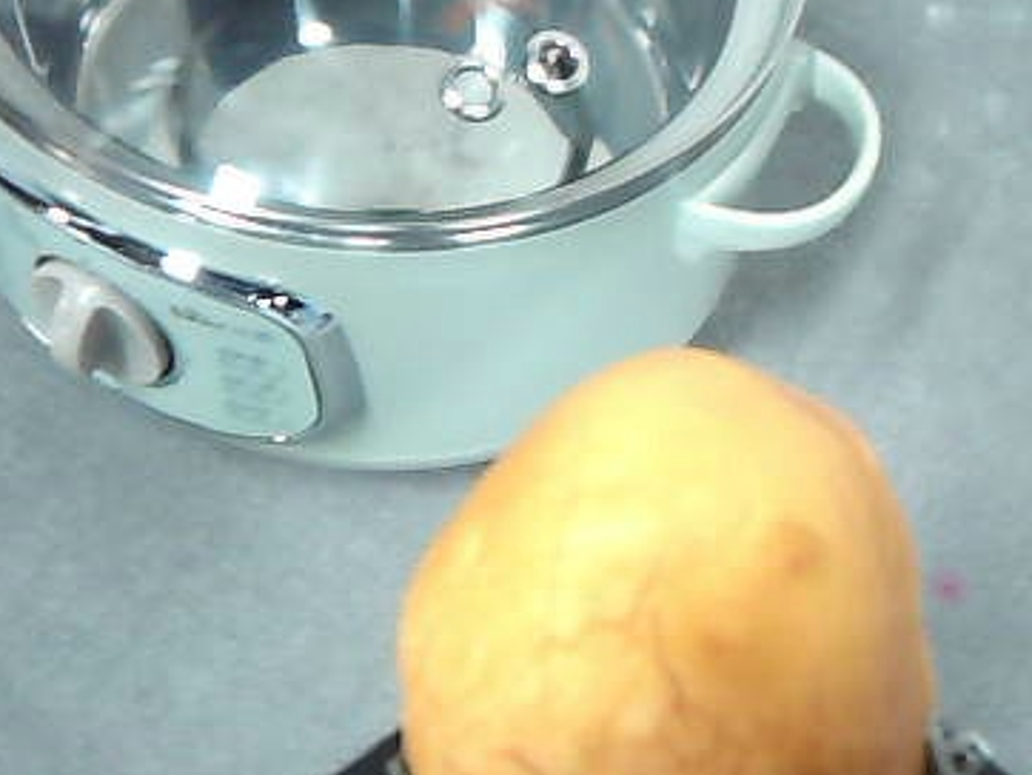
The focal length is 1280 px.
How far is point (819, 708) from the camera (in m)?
0.105
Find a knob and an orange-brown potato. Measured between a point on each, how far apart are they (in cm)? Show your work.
Knob: pixel (95, 334), depth ≈ 32.8 cm
Orange-brown potato: pixel (665, 651), depth ≈ 10.2 cm
Difference in the image plane ≈ 16.0 cm
Depth difference = 32.8 - 10.2 = 22.6 cm
Distance = sqrt(difference in the image plane^2 + depth difference^2) = sqrt(16.0^2 + 22.6^2) = 27.7 cm
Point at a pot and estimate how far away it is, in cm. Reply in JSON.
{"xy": [332, 158], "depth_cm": 45.1}
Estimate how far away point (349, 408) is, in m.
0.354
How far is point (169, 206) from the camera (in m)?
0.300
